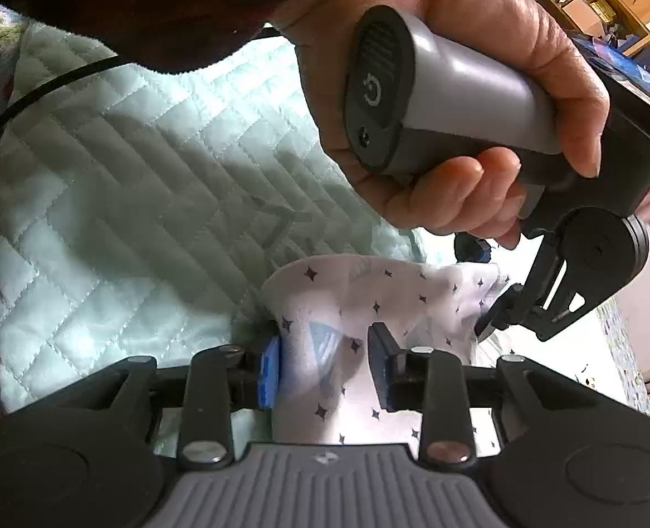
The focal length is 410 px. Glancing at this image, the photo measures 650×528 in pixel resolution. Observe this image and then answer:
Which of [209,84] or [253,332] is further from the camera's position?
[209,84]

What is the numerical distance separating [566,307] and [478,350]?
2.89 inches

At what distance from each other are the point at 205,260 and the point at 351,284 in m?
0.06

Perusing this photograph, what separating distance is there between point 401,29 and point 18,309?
130mm

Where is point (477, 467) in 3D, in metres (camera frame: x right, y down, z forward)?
(0.023, 0.032, 0.055)

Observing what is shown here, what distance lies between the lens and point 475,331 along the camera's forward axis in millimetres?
237

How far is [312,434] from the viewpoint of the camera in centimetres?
13.9

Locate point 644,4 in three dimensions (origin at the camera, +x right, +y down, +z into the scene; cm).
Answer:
(178.7, -139.4, 144.4)

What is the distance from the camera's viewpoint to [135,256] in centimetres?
13.0

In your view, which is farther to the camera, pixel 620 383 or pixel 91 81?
pixel 620 383

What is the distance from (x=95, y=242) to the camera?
0.399 ft

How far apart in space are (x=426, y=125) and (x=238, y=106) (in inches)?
4.95

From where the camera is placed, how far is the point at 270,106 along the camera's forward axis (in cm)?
21.8

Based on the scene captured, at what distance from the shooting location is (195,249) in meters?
0.15

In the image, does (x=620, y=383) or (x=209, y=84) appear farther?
(x=620, y=383)

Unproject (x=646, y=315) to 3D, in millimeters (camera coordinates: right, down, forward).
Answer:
(1904, 349, 1923)

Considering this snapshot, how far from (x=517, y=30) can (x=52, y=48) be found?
0.18 metres

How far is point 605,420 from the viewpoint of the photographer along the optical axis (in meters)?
0.06

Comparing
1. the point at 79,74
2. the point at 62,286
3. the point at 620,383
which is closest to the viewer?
the point at 62,286

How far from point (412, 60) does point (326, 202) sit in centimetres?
13.0

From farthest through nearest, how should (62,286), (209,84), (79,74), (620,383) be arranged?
(620,383), (209,84), (79,74), (62,286)

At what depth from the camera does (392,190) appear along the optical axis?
0.14 meters

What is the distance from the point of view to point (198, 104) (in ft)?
0.59
